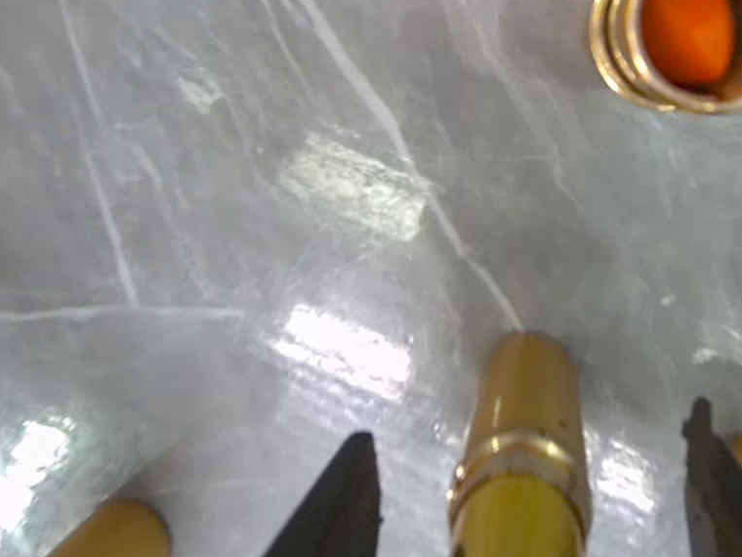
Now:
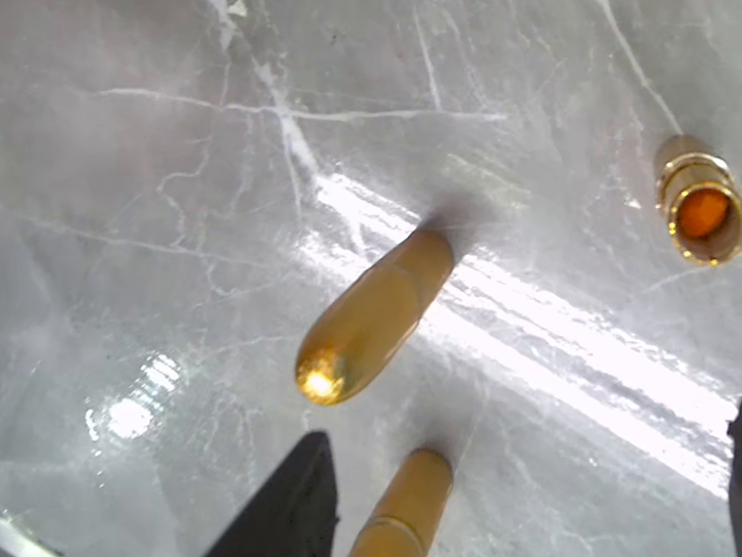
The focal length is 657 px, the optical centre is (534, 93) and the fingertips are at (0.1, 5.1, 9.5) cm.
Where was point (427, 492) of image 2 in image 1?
out of view
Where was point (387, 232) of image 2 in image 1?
[59, 504]
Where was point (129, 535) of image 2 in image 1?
out of view
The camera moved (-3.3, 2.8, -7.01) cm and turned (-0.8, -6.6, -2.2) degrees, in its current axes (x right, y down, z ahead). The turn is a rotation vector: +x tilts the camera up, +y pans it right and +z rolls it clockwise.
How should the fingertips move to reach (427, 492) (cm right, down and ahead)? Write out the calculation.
Same point in image 1: out of view, so can't triangulate
Depth ≈ 19.6 cm
Right of the camera ≈ -3.2 cm
Down from the camera ≈ 11.1 cm
From the fingertips = (right, down, depth) - fingertips = (-3.2, 11.1, 19.6) - (0.1, 5.1, 9.5) = (-3.3, 6.0, 10.1) cm
If I closed now, would that point be between the fingertips? no
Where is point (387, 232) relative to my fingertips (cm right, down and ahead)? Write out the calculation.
Same point in image 1: (59, 504)
Lens distortion: small
Corrected for the turn = (59, 504) rotated by (0.8, 6.6, 2.2) degrees = (155, 447)
Disparity in x = 155 - 387 = -232 px
Pixels from centre = 155 - 534 = -379 px
Depth = (focal length * move right - pixels from centre * move ahead) / disparity = (657 * (-3.3) - (-379) * (-7.01)) / (-232) = (-2168.1 - 2656.79) / (-232) = -4824.89 / (-232) = 20.8 cm
Right of the camera ≈ -4.7 cm
Down from the camera ≈ 4.1 cm
From the fingertips = (right, down, depth) - fingertips = (-4.7, 4.1, 20.8) - (0.1, 5.1, 9.5) = (-4.8, -1.0, 11.3) cm
If I closed now, would that point be between the fingertips? no
